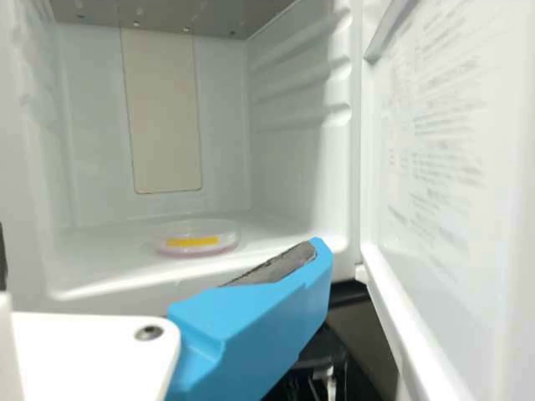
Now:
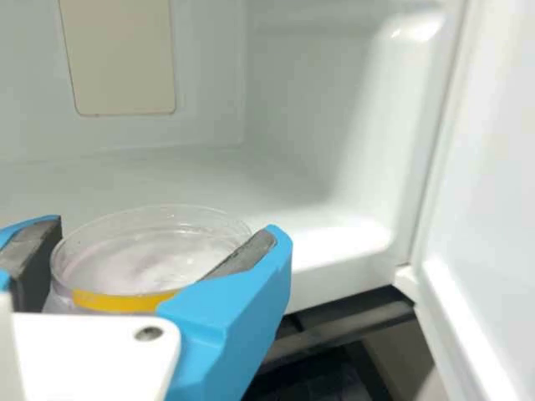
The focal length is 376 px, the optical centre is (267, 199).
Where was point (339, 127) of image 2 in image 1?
[311, 182]
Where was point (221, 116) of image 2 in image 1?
[235, 190]
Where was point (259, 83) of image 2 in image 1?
[260, 165]
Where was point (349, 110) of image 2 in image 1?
[314, 170]
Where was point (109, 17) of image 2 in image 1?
[159, 130]
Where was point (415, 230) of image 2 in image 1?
[361, 237]
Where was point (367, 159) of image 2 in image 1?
[327, 198]
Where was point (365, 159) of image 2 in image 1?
[326, 198]
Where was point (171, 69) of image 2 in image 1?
[199, 160]
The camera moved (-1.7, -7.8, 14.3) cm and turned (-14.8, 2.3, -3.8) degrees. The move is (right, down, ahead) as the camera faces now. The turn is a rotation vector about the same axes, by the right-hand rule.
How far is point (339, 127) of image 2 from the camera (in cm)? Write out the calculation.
In image 1: (311, 182)
Lens distortion: small
With the camera's turn undone = (311, 182) rotated by (14.8, -2.3, 3.8) degrees = (302, 84)
Parallax in y = 84 - 127 = -43 px
Pixels from centre = 84 - 199 = -115 px
Depth = (focal length × move down - pixels from centre × move ahead) / parallax = (376 × (-7.8) - (-115) × 14.3) / (-43) = (-2932.8 - (-1644.5)) / (-43) = -1288.3 / (-43) = 30.0 cm
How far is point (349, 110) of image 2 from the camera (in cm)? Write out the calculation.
In image 1: (314, 170)
Lens distortion: small
With the camera's turn undone = (314, 170) rotated by (14.8, -2.3, 3.8) degrees = (306, 71)
Parallax in x = 306 - 349 = -43 px
Pixels from centre = 306 - 267 = 39 px
Depth = (focal length × move right - pixels from centre × move ahead) / parallax = (376 × (-1.7) - 39 × 14.3) / (-43) = (-639.2 - 557.7) / (-43) = -1196.9 / (-43) = 27.8 cm
